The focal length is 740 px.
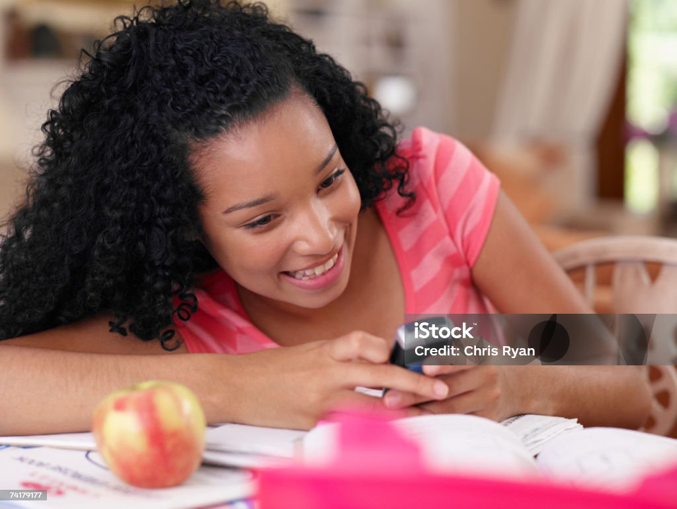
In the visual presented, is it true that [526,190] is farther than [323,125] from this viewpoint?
Yes

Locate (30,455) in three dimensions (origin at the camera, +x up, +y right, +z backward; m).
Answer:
(-0.21, -0.32, -0.76)

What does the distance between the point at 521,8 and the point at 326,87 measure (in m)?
5.00

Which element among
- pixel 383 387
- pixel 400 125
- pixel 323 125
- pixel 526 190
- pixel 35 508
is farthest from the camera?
pixel 526 190

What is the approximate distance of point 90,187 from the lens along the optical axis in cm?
95

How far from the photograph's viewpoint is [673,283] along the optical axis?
3.91 feet

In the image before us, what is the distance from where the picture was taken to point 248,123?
0.87 m

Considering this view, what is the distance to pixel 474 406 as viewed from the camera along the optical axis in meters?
0.78

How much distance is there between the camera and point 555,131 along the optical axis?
17.0 ft

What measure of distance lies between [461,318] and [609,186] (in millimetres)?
4726

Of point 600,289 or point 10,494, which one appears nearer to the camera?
point 10,494

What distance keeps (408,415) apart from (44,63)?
3692 millimetres

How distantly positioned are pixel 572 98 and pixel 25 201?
464 cm

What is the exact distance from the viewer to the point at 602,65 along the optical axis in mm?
5020

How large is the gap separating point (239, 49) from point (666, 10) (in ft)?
16.2

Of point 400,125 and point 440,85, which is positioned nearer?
point 400,125

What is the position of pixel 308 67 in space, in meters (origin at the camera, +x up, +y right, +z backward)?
(0.25, -0.04, -1.00)

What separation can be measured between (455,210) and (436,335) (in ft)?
1.51

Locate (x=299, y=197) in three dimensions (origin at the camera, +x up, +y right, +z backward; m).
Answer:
(0.07, -0.05, -0.88)

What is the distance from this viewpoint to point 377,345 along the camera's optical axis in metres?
0.75

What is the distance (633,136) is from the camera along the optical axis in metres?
5.25

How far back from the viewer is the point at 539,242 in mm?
1104

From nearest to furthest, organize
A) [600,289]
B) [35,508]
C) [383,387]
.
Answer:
[35,508] < [383,387] < [600,289]
